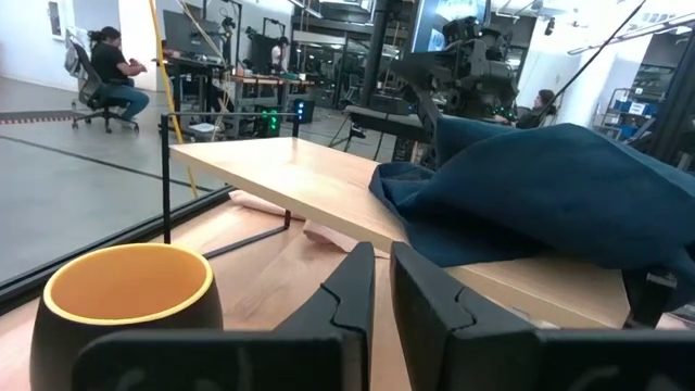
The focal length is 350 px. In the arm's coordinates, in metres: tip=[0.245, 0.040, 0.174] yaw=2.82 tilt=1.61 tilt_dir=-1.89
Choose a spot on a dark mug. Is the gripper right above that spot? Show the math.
Dark mug: at (131, 286)
Where the gripper would land: below the picture
Gap right in the picture ≈ -0.146 m
Gap up in the picture ≈ 0.113 m
Picture right, in the arm's axes = (cos(yaw), sin(yaw)) = (cos(2.82), sin(2.82)) = (-0.949, 0.316)
Picture up, in the arm's axes = (-sin(yaw), cos(yaw)) = (-0.316, -0.949)
Move = gap right × picture right + gap up × picture up = -0.146 × (-0.949, 0.316) + 0.113 × (-0.316, -0.949) = (0.103, -0.153) m
Goal = tip + move = (0.245, 0.040) + (0.103, -0.153) = (0.348, -0.113) m
Length of the move = √(0.103² + (-0.153)²) = 0.184 m
Lined up (within 0.02 m)? 0.184 ≥ 0.02, so no
